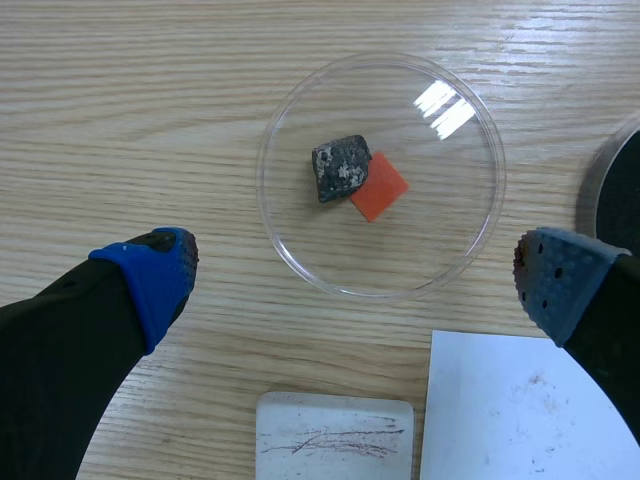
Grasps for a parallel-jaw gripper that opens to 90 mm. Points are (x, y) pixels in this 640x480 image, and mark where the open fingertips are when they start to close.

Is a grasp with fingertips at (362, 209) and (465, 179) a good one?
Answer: No

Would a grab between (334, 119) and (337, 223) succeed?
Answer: Yes

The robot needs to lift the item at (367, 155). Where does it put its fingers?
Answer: [[288, 195], [399, 147]]

